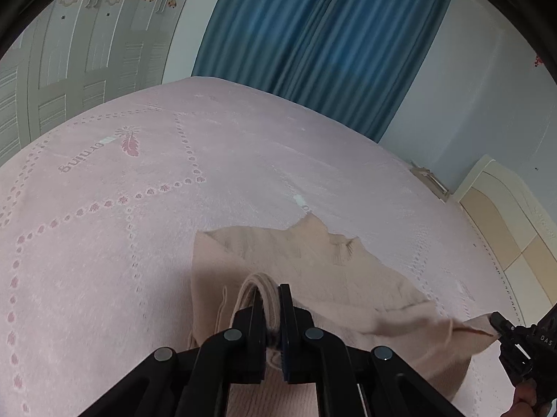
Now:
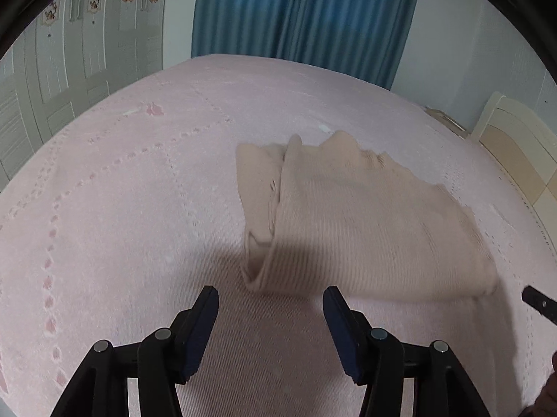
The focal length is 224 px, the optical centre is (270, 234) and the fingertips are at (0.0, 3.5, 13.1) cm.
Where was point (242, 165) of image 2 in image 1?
[197, 258]
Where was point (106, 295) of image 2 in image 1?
[65, 371]
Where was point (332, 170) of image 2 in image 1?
[294, 264]
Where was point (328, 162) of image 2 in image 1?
[291, 253]
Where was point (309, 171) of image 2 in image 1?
[269, 265]
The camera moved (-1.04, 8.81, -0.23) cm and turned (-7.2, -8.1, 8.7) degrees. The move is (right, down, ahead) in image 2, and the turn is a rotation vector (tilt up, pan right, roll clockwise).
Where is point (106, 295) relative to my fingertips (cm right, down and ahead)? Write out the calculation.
Same point in image 1: (65, 371)
Lens distortion: too large to triangulate
Depth ≈ 15.8 cm
Right of the camera ≈ -14.9 cm
Down from the camera ≈ 5.6 cm
Offset = (right, down, depth) − fingertips = (-14.9, 5.6, 15.8) − (0.0, 3.5, 13.1) = (-14.9, 2.1, 2.7) cm
Between the fingers? no
